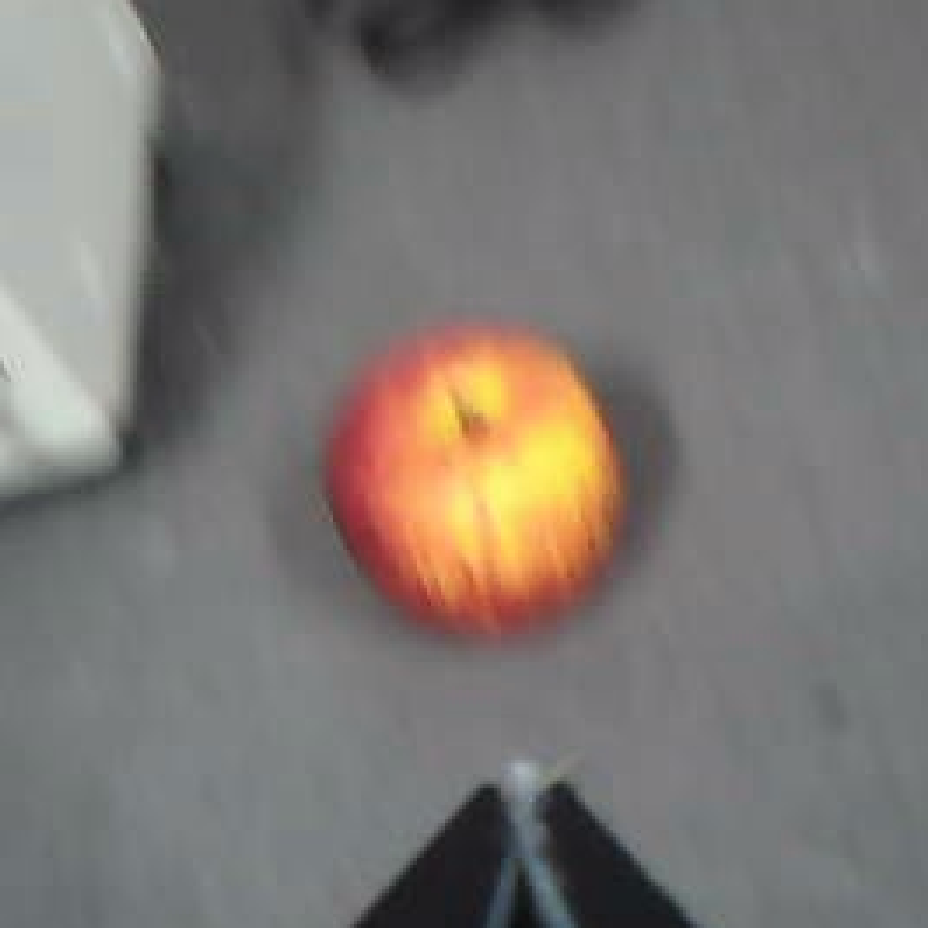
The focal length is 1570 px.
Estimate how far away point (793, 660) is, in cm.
38.8
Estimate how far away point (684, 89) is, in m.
0.527
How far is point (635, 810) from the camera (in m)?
0.375
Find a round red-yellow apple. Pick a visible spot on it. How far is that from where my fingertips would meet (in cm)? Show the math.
Where the fingertips would meet: at (527, 821), depth ≈ 13.4 cm
Round red-yellow apple: at (474, 460), depth ≈ 37.1 cm
Ahead = object depth - fingertip depth = 37.1 - 13.4 = 23.7 cm
Right of the fingertips ≈ -1.3 cm
Down from the fingertips ≈ -3.9 cm
Total distance = sqrt(ahead^2 + right^2 + down^2) = sqrt(23.7^2 + (-1.3)^2 + (-3.9)^2) = 24.1 cm
